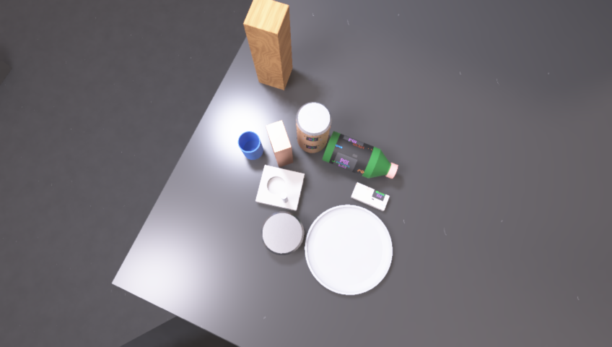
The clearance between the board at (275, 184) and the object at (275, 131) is 0.005m.
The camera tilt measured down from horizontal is 78 deg.
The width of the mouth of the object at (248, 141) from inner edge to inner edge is 0.042m.
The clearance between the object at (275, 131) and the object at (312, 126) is 0.023m.
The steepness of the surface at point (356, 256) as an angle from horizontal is 0 deg.
